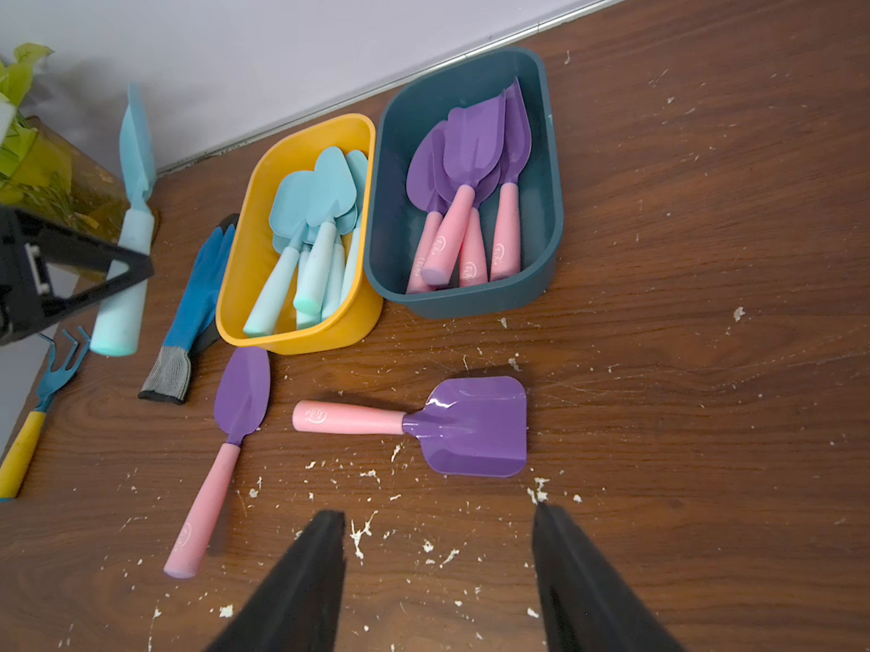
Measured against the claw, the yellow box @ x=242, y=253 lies left.
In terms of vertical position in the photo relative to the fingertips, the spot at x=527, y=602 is further down.
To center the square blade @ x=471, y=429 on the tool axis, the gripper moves 3.5 cm right and 12.2 cm down.
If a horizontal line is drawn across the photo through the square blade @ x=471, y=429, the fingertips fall below it.
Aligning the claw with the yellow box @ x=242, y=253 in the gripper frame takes 20.4 cm left and 4.3 cm down.
